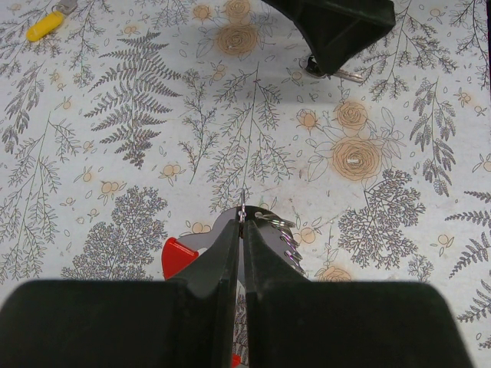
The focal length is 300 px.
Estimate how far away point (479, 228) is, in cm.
22.3
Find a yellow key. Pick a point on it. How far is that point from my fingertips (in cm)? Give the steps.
Where the fingertips would meet: pixel (239, 225), depth ~ 14.9 cm
Yellow key: pixel (54, 19), depth ~ 33.6 cm
Forward = object depth - fingertip depth = 33.6 - 14.9 = 18.7 cm
Right of the fingertips ~ -21.6 cm
Down from the fingertips ~ -21.0 cm
Distance = sqrt(forward**2 + right**2 + down**2) = sqrt(18.7**2 + (-21.6)**2 + (-21.0)**2) = 35.5 cm
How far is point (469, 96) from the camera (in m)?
0.255
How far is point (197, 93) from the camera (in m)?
0.289
